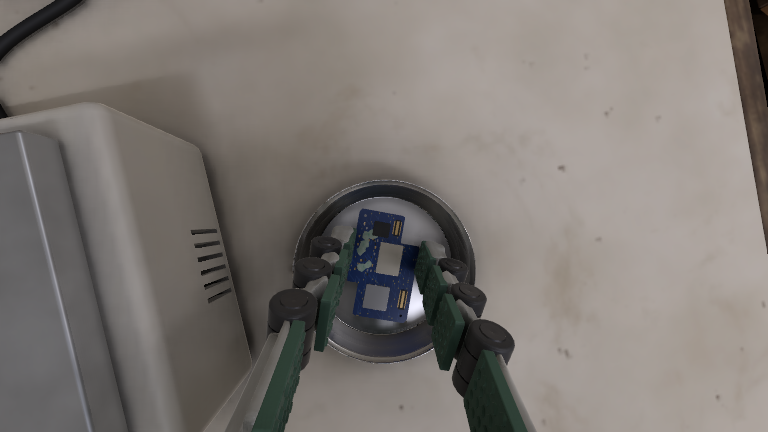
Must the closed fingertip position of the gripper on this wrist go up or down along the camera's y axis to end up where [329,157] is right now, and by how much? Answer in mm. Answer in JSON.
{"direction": "up", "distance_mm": 64}

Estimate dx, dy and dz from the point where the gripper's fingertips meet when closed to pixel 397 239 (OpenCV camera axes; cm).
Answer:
(0.7, -1.2, 2.2)

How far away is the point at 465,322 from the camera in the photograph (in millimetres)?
103

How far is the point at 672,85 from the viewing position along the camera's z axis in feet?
0.64

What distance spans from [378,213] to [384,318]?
0.06 m

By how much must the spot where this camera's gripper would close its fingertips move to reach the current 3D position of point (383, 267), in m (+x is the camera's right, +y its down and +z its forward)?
(-0.002, 0.004, 0.020)

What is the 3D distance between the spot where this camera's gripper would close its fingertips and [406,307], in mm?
38

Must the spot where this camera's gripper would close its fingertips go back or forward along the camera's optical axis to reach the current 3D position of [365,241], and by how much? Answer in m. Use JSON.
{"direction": "forward", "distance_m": 0.020}

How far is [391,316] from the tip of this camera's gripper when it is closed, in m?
0.04

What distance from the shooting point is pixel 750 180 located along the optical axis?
19.8cm

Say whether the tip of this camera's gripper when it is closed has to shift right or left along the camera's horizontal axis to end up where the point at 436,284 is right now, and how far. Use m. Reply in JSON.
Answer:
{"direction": "right", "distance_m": 0.022}

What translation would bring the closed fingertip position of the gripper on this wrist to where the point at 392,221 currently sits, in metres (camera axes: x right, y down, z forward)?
(0.004, -0.023, 0.022)

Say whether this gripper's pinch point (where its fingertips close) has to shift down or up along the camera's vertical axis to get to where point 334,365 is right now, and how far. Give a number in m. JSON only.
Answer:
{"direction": "down", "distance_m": 0.068}

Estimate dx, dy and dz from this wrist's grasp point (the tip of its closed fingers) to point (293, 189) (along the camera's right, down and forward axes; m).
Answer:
(-0.059, -0.044, 0.029)

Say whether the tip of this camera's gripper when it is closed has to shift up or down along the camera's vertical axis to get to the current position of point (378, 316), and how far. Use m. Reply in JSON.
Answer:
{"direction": "down", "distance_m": 0.034}

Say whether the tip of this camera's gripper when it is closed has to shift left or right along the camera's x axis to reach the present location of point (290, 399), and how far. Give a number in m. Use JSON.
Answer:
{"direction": "left", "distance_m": 0.025}

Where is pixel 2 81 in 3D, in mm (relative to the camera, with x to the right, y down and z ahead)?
(-228, -80, 166)

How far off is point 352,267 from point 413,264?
0.122 feet

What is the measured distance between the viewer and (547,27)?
0.19 m

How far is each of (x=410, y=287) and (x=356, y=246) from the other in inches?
1.63
